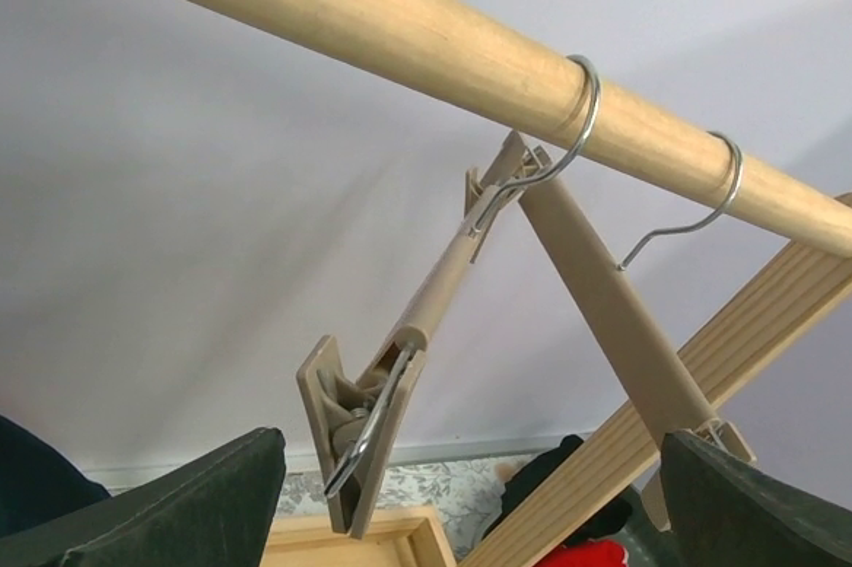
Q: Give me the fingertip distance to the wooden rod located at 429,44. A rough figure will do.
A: Roughly 111 mm
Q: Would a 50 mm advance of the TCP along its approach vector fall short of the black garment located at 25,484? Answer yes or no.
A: Yes
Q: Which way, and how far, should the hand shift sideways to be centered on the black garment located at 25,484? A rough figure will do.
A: 305 mm to the left
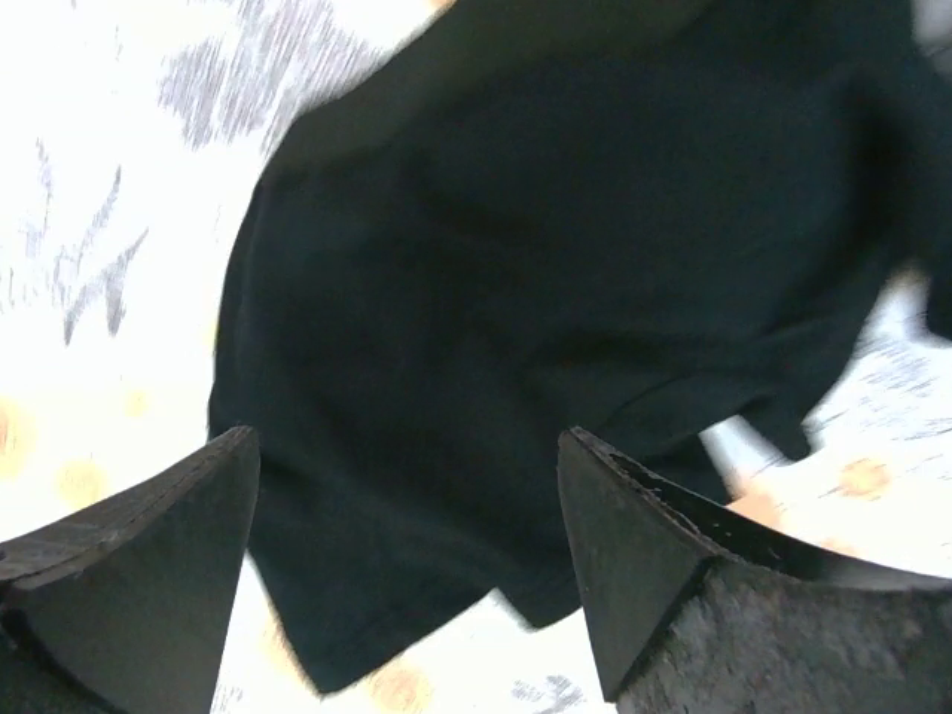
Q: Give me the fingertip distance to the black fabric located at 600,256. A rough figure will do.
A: Roughly 128 mm
